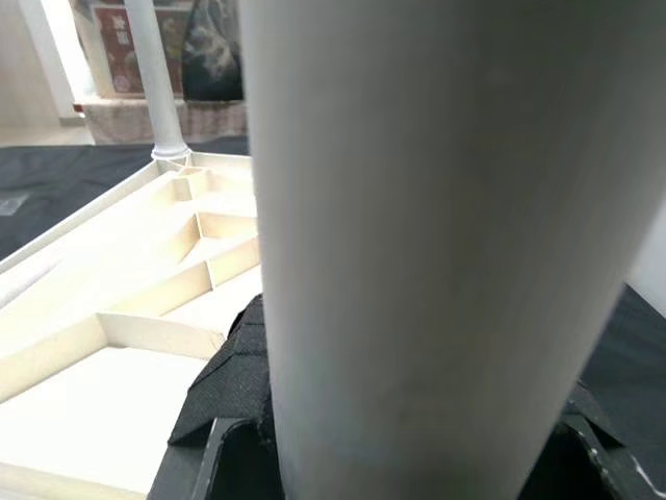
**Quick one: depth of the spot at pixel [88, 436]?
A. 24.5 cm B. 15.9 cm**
A

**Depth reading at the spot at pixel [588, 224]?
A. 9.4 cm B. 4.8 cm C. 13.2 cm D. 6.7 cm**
B

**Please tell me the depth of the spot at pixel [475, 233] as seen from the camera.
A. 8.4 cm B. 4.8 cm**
B

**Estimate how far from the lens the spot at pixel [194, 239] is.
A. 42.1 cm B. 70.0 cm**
A

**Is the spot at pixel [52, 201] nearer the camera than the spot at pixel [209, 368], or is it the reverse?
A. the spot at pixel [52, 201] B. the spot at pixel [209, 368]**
B

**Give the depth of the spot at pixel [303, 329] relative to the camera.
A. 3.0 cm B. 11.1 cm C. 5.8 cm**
C

